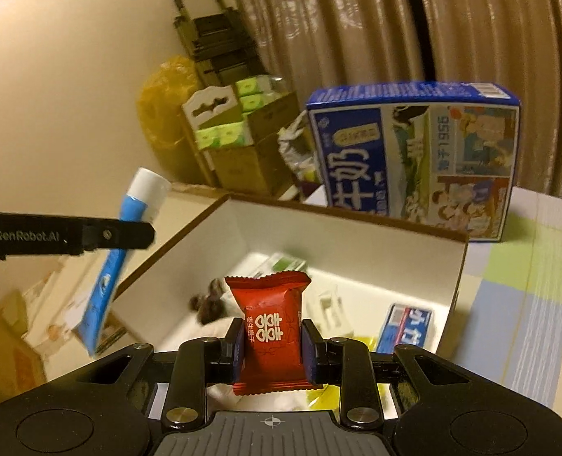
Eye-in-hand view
Input: Guess how far the point at (179, 128) is from the lens. Give it in metres.
Output: 1.42 m
Input: From the camera, how far is the point at (142, 156), in metres?
Output: 1.53 m
Input: Is it the point at (250, 143) or the point at (498, 356) that's closer to the camera?
Output: the point at (498, 356)
